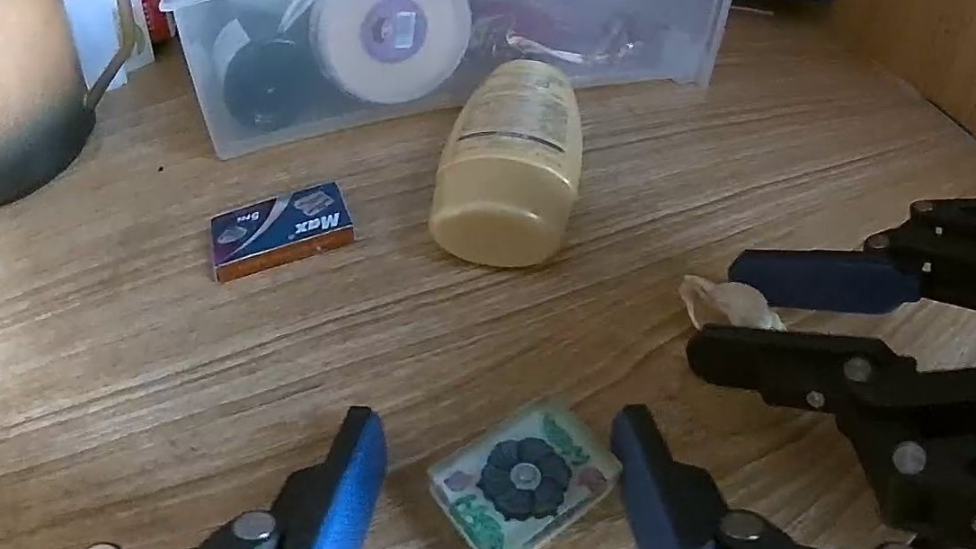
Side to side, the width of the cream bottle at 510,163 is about 46 millimeters.
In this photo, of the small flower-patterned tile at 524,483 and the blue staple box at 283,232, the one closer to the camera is the small flower-patterned tile.
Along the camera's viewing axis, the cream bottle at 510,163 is 168 millimeters out.
